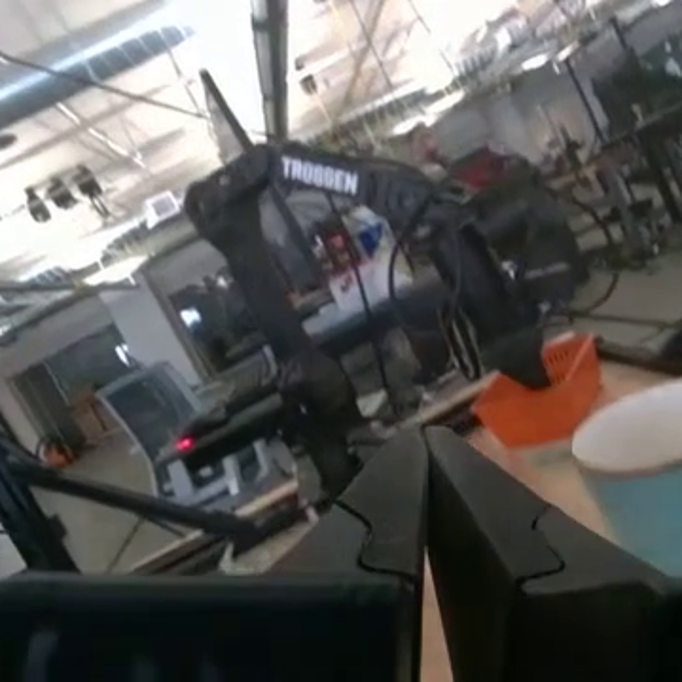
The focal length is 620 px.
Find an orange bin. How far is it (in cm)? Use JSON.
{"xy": [533, 417], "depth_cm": 62.9}
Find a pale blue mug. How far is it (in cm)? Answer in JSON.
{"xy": [675, 455], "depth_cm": 27.9}
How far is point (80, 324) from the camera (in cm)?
397.9
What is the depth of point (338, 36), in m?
4.017
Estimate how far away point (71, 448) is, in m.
3.946
